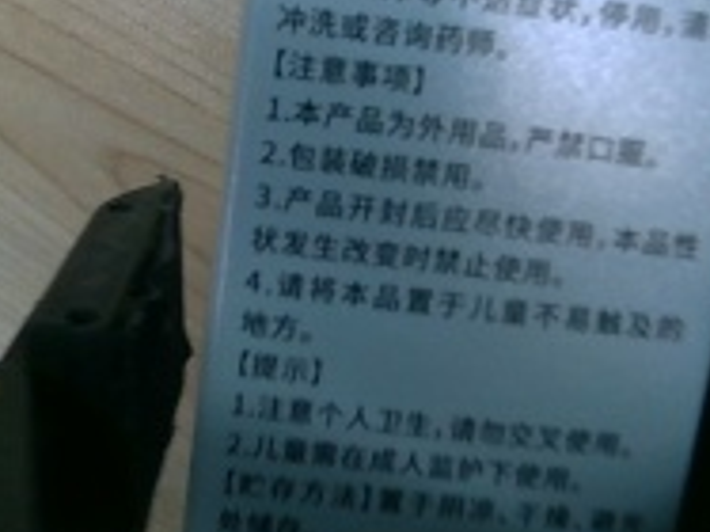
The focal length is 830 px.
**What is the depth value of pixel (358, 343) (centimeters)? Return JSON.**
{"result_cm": 6.8}

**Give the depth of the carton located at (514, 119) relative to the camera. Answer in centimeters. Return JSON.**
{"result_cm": 5.6}

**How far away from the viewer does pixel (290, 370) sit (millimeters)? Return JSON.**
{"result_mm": 72}

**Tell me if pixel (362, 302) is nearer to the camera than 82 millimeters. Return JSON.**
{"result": true}

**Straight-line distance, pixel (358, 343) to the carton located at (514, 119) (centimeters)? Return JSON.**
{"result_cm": 2.3}

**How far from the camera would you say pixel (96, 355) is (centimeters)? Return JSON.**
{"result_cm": 7.3}

